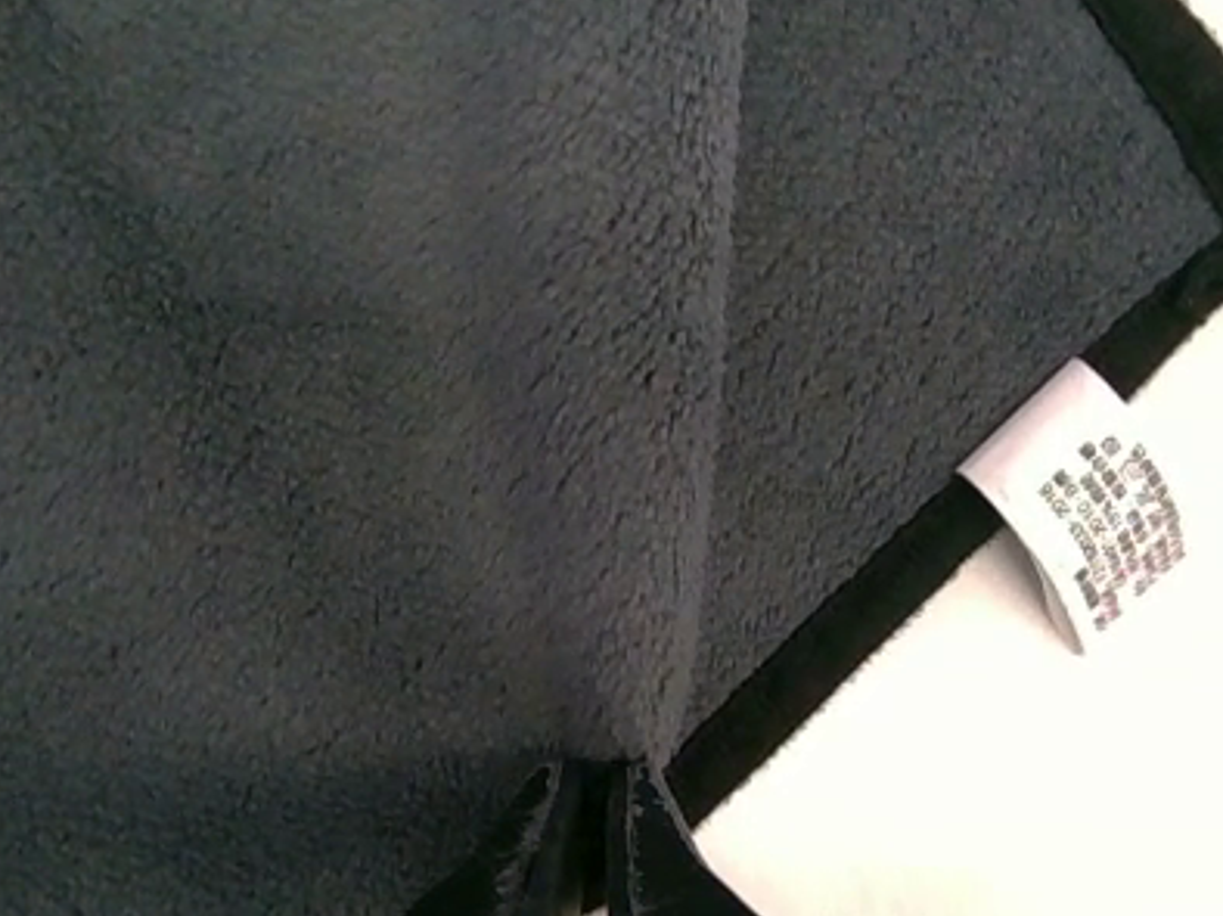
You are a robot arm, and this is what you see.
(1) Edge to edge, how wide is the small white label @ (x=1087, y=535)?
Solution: 0.8 inches
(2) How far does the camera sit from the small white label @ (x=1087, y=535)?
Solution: 6.3 inches
